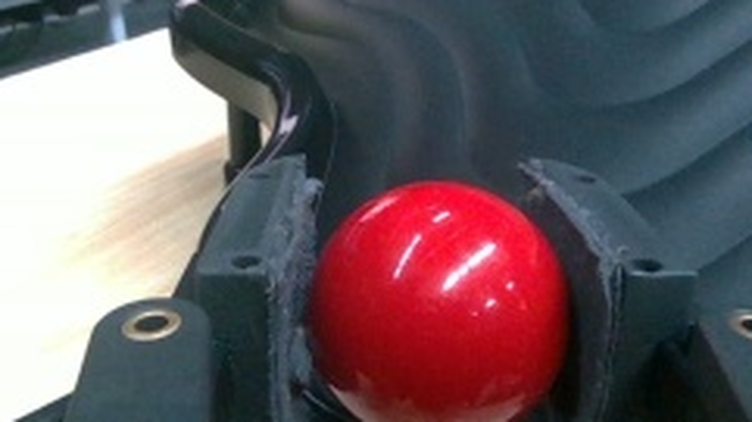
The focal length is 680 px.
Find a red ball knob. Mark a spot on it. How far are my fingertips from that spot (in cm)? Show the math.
Where the fingertips would meet: at (413, 206), depth ≈ 11.2 cm
Red ball knob: at (438, 314), depth ≈ 7.9 cm
Forward = object depth - fingertip depth = 7.9 - 11.2 = -3.3 cm
Right of the fingertips ≈ 0.0 cm
Down from the fingertips ≈ 1.2 cm
Distance = √(forward² + right² + down²) = √((-3.3)² + 0.0² + 1.2²) = 3.5 cm
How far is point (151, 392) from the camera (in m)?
0.061
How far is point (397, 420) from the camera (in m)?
0.080
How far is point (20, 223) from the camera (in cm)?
32.5
